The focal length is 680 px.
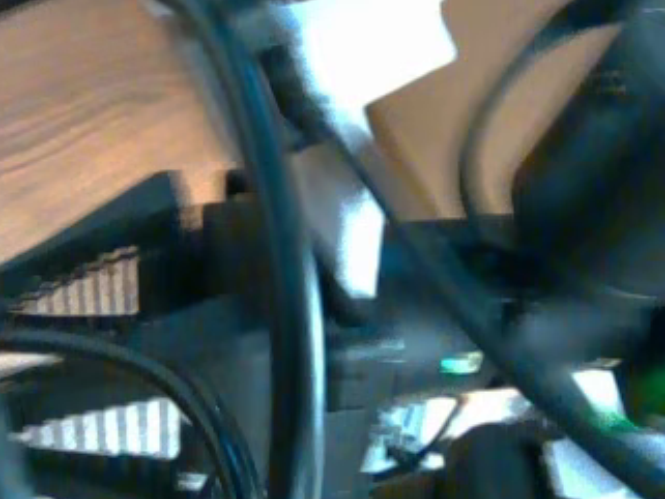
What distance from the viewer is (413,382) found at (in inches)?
7.18

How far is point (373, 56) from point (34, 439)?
11.7cm

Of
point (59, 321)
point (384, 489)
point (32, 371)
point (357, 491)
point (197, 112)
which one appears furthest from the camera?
point (197, 112)

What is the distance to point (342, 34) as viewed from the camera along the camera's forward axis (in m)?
0.14

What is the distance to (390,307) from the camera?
169 mm

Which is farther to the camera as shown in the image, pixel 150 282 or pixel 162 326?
pixel 150 282

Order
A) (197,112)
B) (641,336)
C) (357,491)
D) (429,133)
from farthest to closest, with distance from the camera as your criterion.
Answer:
(429,133)
(197,112)
(641,336)
(357,491)

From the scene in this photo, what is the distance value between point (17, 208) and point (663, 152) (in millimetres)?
344

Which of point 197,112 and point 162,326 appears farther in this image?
point 197,112

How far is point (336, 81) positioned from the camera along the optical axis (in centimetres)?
14.7

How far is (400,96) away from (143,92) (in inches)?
17.48

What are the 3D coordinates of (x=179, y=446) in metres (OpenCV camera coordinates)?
(-0.038, 0.049, 0.163)

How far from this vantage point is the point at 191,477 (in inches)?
6.35

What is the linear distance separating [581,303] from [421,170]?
0.75 m

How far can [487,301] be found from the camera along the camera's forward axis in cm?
19.1

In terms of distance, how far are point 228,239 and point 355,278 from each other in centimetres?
4.0

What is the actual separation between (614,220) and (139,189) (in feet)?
0.43

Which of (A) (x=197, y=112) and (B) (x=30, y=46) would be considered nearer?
(B) (x=30, y=46)

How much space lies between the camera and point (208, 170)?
1.810ft

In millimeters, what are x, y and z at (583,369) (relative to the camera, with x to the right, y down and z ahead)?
(81, 39, 225)

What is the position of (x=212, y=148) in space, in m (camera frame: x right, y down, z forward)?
(-0.103, -0.086, 0.570)

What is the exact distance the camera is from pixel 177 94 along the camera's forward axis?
56.2 cm

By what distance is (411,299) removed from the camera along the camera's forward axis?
6.93 inches
